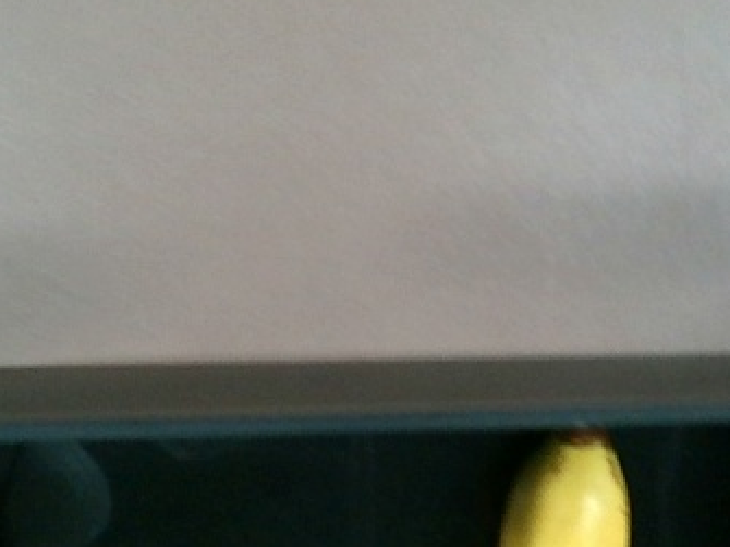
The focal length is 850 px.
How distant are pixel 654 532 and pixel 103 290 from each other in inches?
7.96

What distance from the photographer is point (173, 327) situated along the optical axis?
27.0 cm

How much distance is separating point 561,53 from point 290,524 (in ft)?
0.578

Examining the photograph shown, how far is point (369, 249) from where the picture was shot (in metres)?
0.272

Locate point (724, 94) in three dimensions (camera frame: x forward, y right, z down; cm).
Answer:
(27.5, 11.7, -5.8)

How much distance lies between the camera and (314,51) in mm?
265

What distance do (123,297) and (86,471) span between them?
0.059 meters

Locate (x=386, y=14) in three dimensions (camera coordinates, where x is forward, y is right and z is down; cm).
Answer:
(26.6, 0.7, -8.0)

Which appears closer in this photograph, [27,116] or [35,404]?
[35,404]

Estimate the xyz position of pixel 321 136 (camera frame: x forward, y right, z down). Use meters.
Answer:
(0.268, -0.014, -0.043)

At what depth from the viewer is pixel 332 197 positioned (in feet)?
0.885

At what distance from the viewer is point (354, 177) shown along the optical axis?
0.885 feet

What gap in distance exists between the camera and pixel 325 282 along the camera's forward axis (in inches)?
10.71

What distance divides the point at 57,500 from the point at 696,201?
0.758 feet

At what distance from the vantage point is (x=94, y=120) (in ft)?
0.862

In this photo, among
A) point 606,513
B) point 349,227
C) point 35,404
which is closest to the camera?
point 35,404

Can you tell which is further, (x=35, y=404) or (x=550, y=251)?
(x=550, y=251)

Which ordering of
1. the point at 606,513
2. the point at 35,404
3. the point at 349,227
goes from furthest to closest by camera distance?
the point at 349,227 → the point at 606,513 → the point at 35,404

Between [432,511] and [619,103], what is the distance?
0.147 metres

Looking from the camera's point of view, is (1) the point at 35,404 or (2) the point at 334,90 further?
(2) the point at 334,90

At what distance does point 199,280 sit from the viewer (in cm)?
26.9

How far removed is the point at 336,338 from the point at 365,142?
0.207ft

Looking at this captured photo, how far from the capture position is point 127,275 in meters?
0.268
